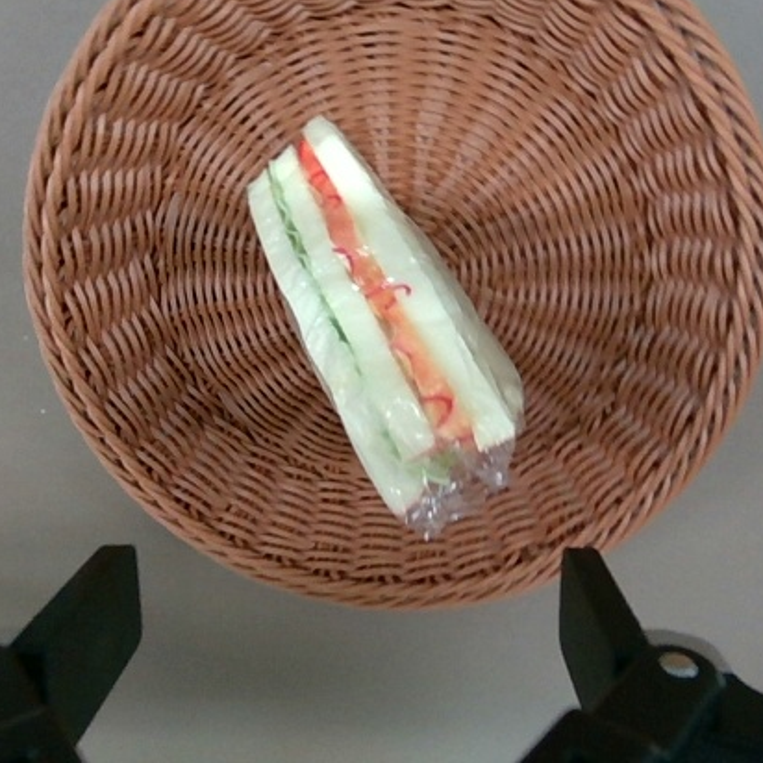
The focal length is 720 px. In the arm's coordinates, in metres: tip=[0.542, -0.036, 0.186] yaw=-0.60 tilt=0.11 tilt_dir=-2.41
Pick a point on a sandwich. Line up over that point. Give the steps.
Sandwich: at (386, 328)
Where the gripper would land: (374, 439)
Offset right in the image ≈ 0.004 m
Offset up in the image ≈ 0.030 m
Image right, in the arm's axes = (cos(yaw), sin(yaw)) = (cos(-0.60), sin(-0.60)) = (0.825, -0.565)
Image up, in the arm's axes = (-sin(yaw), cos(yaw)) = (0.565, 0.825)
Move = offset right · image right + offset up · image up = 0.004 · (0.825, -0.565) + 0.030 · (0.565, 0.825) = (0.020, 0.022) m
Goal = tip + move = (0.542, -0.036) + (0.020, 0.022) = (0.562, -0.014) m
Length of the move = √(0.020² + 0.022²) = 0.030 m
Lined up before the move (within 0.02 m)? 0.030 ≥ 0.02, so no
